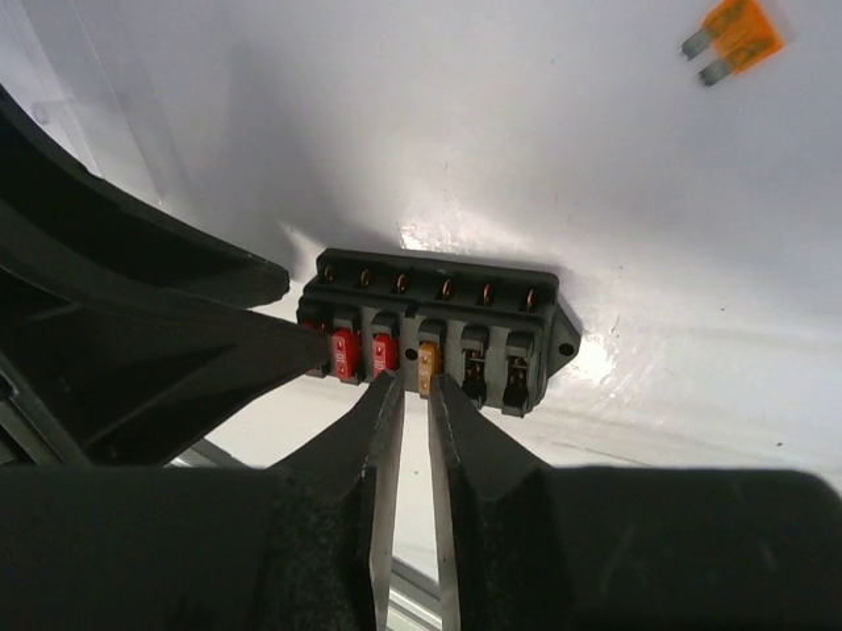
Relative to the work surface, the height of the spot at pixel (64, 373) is 10.6 cm.
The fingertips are 6.8 cm off the work surface.
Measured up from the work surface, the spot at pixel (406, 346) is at 2.4 cm.
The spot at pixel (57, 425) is 11.4 cm above the work surface.
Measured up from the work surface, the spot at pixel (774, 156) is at 0.0 cm.
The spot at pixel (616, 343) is 0.0 cm above the work surface.
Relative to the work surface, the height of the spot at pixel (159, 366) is 8.6 cm.
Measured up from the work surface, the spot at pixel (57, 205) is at 6.8 cm.
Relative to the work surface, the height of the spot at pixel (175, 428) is 8.7 cm.
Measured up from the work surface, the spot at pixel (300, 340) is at 4.9 cm.
